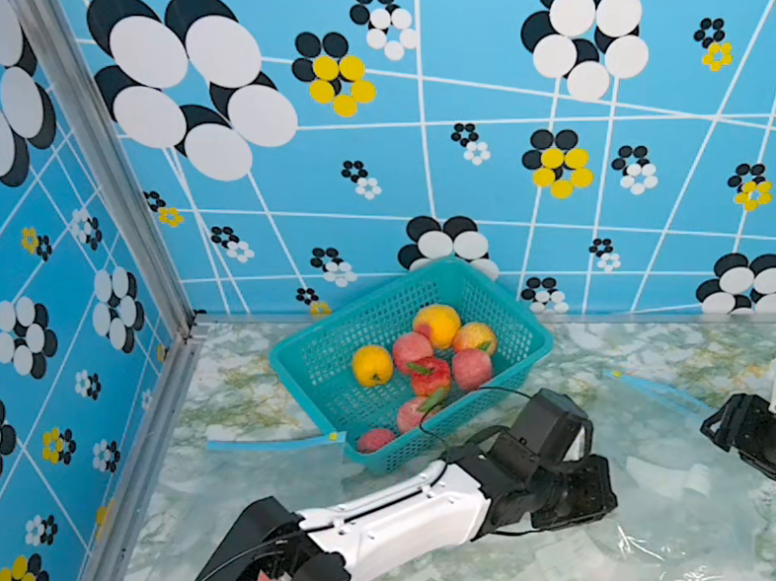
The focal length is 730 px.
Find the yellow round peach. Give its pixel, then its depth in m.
(373, 364), 1.102 m
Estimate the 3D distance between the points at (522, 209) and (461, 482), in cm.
59.1
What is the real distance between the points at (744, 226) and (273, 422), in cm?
78.8
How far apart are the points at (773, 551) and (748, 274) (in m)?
0.474
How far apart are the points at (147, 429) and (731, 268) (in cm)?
97.9
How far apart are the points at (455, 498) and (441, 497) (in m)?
0.012
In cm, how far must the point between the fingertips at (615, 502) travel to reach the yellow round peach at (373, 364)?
43.3
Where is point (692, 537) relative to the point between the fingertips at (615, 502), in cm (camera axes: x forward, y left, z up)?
9.8, -12.1, -6.2
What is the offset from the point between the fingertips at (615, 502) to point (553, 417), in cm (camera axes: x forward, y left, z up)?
-18.4, 9.2, 11.1
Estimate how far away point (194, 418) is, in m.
1.103
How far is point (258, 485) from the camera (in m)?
1.023
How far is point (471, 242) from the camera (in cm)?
115.9
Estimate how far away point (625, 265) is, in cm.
119.7
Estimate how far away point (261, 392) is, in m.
1.136
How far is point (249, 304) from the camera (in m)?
1.260
